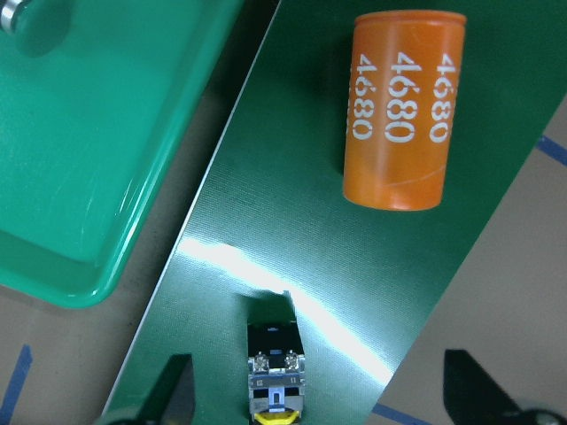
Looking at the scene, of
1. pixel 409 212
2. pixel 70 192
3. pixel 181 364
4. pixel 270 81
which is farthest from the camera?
pixel 70 192

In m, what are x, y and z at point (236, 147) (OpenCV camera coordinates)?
(-0.024, -0.032, 0.205)

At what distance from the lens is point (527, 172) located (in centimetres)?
29.6

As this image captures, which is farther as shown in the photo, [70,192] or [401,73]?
[70,192]

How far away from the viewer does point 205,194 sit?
0.210m

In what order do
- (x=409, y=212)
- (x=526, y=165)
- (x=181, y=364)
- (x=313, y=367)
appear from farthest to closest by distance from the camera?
1. (x=526, y=165)
2. (x=313, y=367)
3. (x=409, y=212)
4. (x=181, y=364)

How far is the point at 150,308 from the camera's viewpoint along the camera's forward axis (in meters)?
0.225

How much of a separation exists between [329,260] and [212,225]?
66 mm

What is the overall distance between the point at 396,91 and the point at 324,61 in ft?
0.170

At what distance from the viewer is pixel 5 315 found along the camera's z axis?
0.292 meters

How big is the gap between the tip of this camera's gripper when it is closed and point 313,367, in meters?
0.091

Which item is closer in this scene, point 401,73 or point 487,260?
point 401,73

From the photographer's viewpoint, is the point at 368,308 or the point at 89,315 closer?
the point at 368,308

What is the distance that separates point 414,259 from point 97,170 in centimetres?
20.4

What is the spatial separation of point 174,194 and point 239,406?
5.55 inches

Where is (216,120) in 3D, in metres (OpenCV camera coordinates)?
(-0.045, -0.060, 0.267)

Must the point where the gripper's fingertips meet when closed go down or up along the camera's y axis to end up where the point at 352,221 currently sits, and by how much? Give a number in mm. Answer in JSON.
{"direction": "up", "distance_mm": 53}

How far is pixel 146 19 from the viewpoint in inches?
9.63

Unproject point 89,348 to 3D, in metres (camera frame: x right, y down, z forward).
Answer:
(-0.145, 0.101, 0.306)

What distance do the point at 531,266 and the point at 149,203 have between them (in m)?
0.286

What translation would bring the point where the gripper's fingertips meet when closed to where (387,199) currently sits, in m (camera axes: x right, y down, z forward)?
(0.031, -0.063, 0.011)

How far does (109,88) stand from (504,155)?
231 millimetres

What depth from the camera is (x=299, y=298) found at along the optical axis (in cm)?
23.1

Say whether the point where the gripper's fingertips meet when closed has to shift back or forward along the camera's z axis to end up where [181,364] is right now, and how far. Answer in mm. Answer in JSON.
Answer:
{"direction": "back", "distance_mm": 25}

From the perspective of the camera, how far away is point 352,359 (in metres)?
0.245

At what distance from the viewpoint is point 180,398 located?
0.129 metres

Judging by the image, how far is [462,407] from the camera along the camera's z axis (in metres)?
0.129
